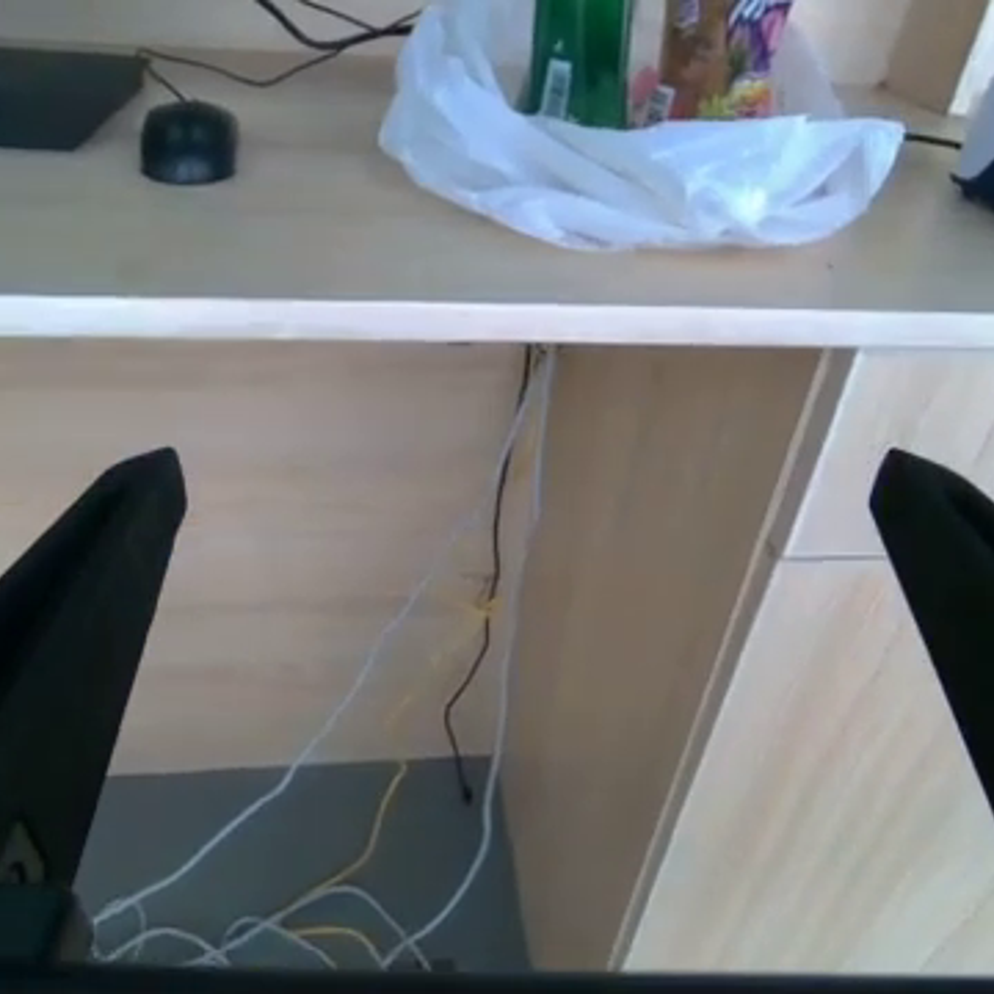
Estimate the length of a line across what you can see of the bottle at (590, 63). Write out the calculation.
True size ≈ 5.2 cm
Endpoints: (535, 62), (629, 65)
Size in the image = √((629 − 535)² + (65 − 62)²) = 94 px
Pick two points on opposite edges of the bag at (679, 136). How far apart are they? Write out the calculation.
True size ≈ 25.0 cm
Endpoints: (390, 109), (893, 157)
Size in the image = √((893 − 390)² + (157 − 109)²) = 505 px
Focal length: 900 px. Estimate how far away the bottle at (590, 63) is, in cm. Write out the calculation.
Depth = focal length × true size / size in the image = 900 × 5.2 / 94 = 49.8 cm
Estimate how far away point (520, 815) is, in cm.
113.2
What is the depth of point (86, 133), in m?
0.514
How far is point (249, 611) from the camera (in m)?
1.089
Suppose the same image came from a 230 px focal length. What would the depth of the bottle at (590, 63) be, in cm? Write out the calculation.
Depth = focal length × true size / size in the image = 230 × 5.2 / 94 = 12.7 cm
